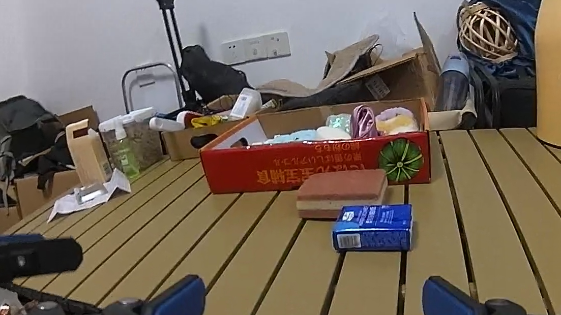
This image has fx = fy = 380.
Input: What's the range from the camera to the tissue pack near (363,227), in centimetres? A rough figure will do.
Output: Approx. 35 centimetres.
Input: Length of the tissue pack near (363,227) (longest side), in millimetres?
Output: Approx. 74 millimetres.
